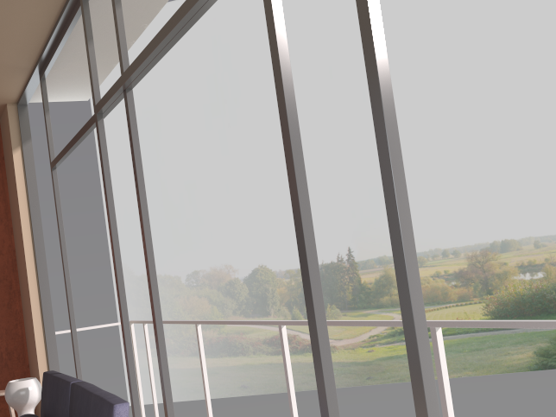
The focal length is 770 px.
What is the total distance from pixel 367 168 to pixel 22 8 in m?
18.8

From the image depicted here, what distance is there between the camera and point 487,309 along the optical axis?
22015mm

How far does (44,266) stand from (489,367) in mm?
17706

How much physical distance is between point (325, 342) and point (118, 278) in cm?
223

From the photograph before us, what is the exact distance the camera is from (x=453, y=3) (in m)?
22.6

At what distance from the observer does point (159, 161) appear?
24.5m

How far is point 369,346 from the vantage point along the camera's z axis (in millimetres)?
22700

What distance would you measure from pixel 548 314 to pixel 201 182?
1085cm

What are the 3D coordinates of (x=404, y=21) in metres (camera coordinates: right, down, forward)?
(3.67, -5.46, 22.95)

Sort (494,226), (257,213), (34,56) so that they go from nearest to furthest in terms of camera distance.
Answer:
(34,56) < (494,226) < (257,213)

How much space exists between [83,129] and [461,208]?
61.3 ft

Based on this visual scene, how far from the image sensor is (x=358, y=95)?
23138mm

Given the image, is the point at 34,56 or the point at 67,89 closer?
the point at 34,56

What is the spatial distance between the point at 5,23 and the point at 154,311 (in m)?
2.30

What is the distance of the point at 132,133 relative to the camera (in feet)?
12.7

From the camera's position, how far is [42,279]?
6623 millimetres

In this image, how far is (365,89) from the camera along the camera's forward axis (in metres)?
23.1

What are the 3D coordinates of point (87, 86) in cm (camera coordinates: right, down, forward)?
(-165, -106, 659)

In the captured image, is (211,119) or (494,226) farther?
(211,119)

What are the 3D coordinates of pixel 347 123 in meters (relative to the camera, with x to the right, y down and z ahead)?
(2.05, -2.51, 23.16)

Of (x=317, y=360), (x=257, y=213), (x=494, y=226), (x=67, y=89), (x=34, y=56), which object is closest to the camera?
(x=317, y=360)

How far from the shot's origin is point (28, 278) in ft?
21.6

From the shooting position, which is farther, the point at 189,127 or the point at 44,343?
the point at 189,127
